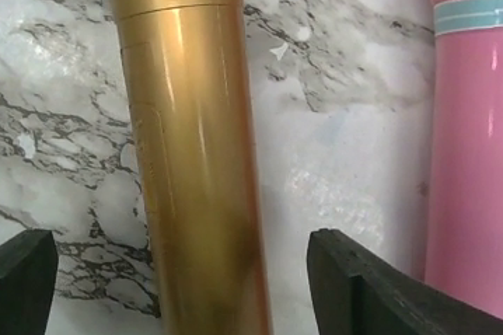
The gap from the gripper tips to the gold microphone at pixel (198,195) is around 0.015 m.
